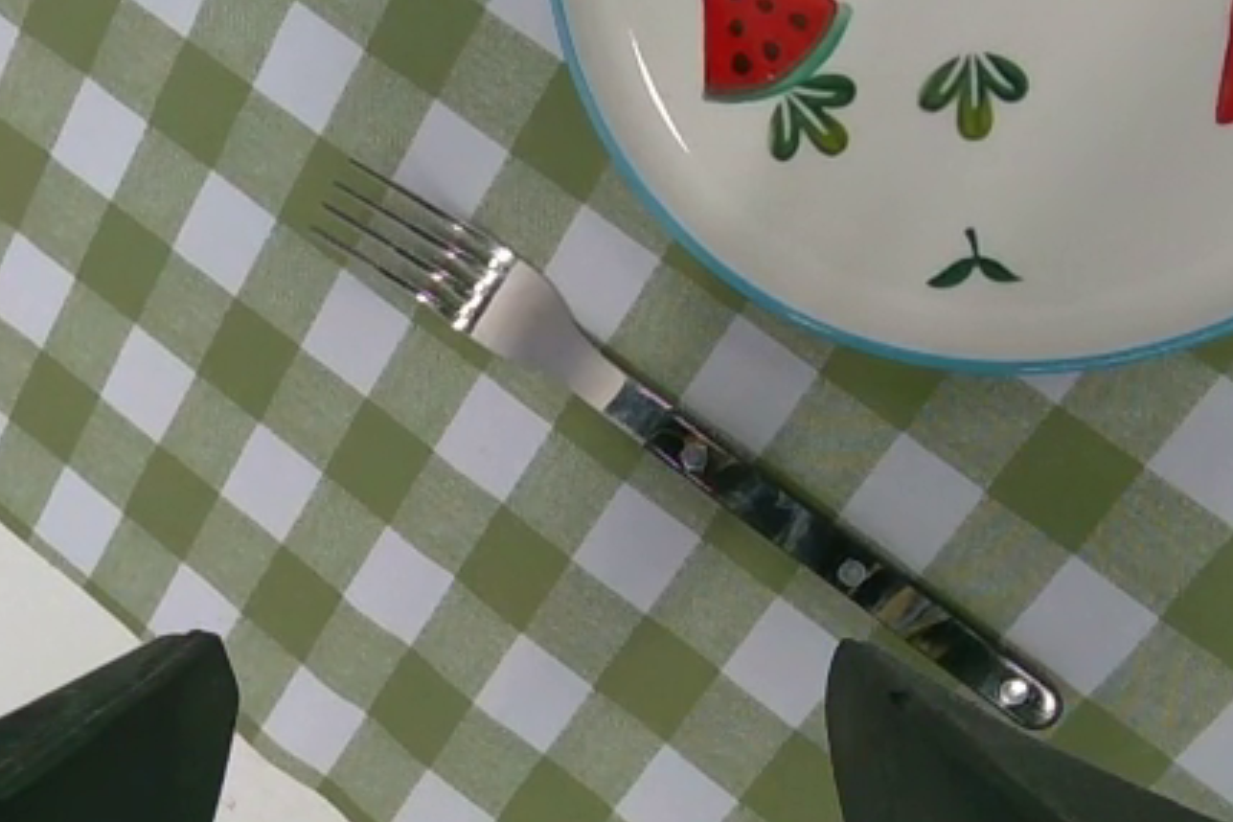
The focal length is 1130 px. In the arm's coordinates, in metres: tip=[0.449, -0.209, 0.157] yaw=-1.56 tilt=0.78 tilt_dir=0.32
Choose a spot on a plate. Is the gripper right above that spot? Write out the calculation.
Plate: at (1010, 102)
Spot straight below the gripper: (714, 512)
Offset right in the picture: about 0.064 m
Offset up in the picture: about 0.093 m
Picture right, in the arm's axes = (cos(yaw), sin(yaw)) = (cos(-1.56), sin(-1.56)) = (0.011, -1.000)
Picture up, in the arm's axes = (-sin(yaw), cos(yaw)) = (1.000, 0.011)
Move = offset right * picture right + offset up * picture up = 0.064 * (0.011, -1.000) + 0.093 * (1.000, 0.011) = (0.094, -0.063) m
Target = tip + move = (0.449, -0.209) + (0.094, -0.063) = (0.543, -0.272) m
Distance to move = sqrt(0.094^2 + (-0.063)^2) = 0.113 m
Lined up (within 0.02 m)? 0.113 >= 0.02, so no
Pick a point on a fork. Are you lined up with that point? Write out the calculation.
Fork: at (421, 248)
Spot straight below the gripper: (714, 512)
Offset right in the picture: about -0.077 m
Offset up in the picture: about 0.067 m
Picture right, in the arm's axes = (cos(yaw), sin(yaw)) = (cos(-1.56), sin(-1.56)) = (0.011, -1.000)
Picture up, in the arm's axes = (-sin(yaw), cos(yaw)) = (1.000, 0.011)
Move = offset right * picture right + offset up * picture up = -0.077 * (0.011, -1.000) + 0.067 * (1.000, 0.011) = (0.066, 0.078) m
Target = tip + move = (0.449, -0.209) + (0.066, 0.078) = (0.515, -0.131) m
Distance to move = sqrt(0.066^2 + 0.078^2) = 0.102 m
Lined up (within 0.02 m)? 0.102 >= 0.02, so no
